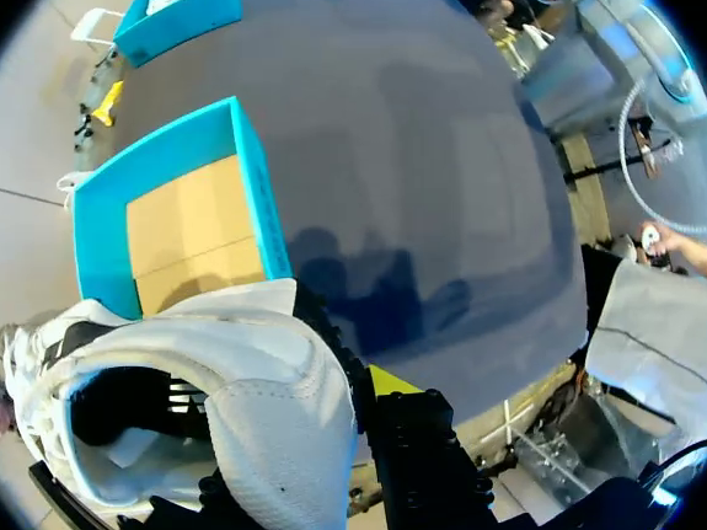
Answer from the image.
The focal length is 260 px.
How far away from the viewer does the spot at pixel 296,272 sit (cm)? I'd say 38.2 cm.
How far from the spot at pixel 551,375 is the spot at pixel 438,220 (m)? Best guess: 1.794 m.
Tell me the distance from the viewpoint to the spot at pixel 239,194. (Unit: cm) Estimated at 36.6 cm.
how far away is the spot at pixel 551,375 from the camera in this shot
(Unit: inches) Maybe 52.4 in.
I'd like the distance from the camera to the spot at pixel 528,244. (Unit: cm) Around 43.3 cm.
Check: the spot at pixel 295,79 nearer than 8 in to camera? nope
